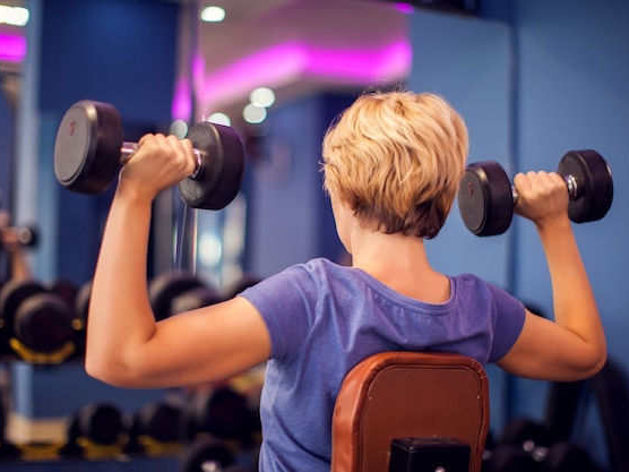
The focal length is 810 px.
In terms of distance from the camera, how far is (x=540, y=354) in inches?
45.2

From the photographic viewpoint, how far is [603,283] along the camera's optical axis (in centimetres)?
253

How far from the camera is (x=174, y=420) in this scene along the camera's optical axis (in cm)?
302

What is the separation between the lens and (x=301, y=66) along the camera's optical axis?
594 centimetres

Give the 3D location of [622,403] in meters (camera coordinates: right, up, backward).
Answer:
(0.91, -0.50, -2.39)

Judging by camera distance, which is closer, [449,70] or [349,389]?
[349,389]

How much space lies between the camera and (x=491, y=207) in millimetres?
1250

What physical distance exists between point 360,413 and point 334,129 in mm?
361

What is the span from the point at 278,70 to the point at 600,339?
5.24m

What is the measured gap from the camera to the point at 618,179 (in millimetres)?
2473

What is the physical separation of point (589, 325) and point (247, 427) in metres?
1.81

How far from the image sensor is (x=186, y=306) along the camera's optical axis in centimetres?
266

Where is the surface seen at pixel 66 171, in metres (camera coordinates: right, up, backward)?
(-0.29, 0.08, -0.95)

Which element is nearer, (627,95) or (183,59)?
(627,95)

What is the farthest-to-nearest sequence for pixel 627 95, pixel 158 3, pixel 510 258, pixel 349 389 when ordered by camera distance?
pixel 158 3 > pixel 510 258 > pixel 627 95 > pixel 349 389

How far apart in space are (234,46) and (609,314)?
7.58ft

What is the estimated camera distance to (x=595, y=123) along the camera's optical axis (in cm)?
260

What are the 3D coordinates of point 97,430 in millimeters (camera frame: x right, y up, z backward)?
(-782, -702, -2936)

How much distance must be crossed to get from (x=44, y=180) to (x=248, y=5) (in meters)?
1.43

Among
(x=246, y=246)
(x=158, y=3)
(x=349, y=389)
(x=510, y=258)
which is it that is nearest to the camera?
(x=349, y=389)

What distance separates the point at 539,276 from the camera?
2.88 metres

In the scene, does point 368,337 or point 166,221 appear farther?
point 166,221

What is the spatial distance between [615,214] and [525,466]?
32.1 inches
